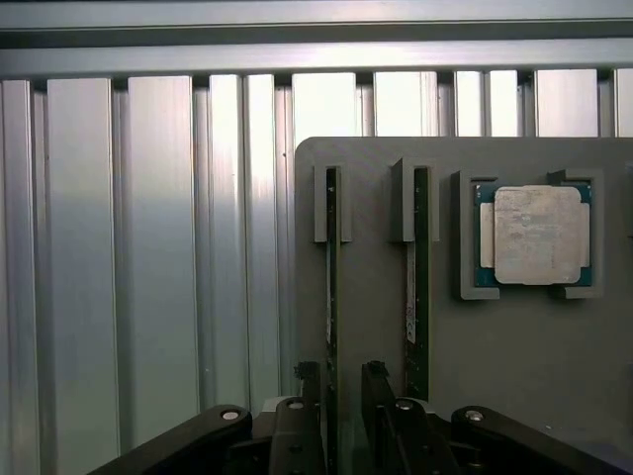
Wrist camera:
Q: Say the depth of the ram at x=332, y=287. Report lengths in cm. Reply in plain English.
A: Somewhere near 16.4cm.
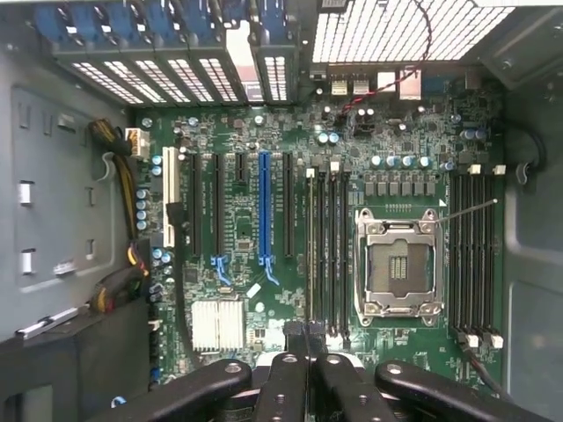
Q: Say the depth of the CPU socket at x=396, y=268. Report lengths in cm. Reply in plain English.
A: Somewhere near 30.1cm.
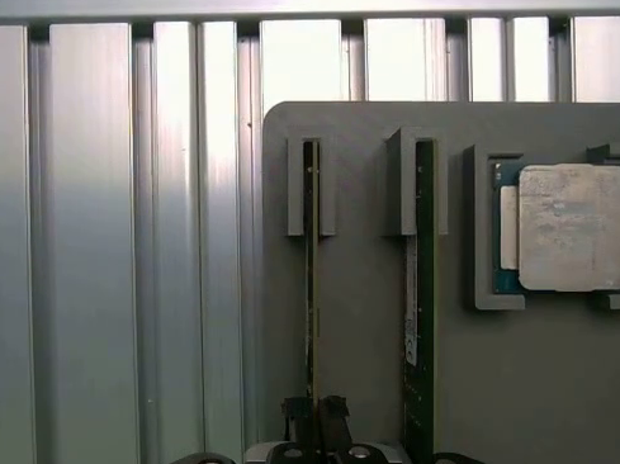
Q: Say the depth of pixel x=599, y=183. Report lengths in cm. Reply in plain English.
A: Somewhere near 17.3cm.
